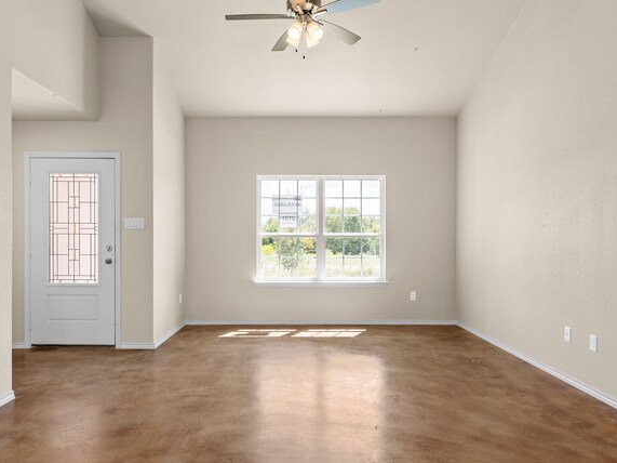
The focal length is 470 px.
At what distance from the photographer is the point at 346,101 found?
20.4ft

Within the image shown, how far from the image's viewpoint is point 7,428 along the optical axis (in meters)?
2.94

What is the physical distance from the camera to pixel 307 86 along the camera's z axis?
19.3ft

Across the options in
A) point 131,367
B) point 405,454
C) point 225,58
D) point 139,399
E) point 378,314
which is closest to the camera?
point 405,454

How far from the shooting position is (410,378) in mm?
4050

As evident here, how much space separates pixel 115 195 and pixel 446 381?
3839mm

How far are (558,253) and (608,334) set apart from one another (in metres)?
0.87

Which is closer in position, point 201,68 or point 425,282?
point 201,68

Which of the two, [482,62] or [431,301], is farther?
[431,301]

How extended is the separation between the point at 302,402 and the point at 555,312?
2.40 metres

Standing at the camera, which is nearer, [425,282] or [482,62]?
[482,62]

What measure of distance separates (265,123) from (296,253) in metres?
1.90

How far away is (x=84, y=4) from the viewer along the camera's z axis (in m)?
4.68

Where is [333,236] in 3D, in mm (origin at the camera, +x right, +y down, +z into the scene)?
(356, 69, 6695)

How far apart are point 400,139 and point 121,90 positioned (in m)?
3.69

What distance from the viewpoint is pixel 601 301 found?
3.52 meters

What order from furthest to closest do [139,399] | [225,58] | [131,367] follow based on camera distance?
[225,58] > [131,367] > [139,399]

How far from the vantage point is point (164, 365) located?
4478 millimetres

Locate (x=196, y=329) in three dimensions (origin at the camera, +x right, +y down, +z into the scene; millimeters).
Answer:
(-1486, 1293, 6193)

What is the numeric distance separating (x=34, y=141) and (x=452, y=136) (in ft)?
17.3

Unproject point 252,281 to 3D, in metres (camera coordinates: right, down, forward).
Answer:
(-0.79, 0.70, 6.56)

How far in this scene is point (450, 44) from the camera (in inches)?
204

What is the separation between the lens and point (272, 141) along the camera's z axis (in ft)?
21.8
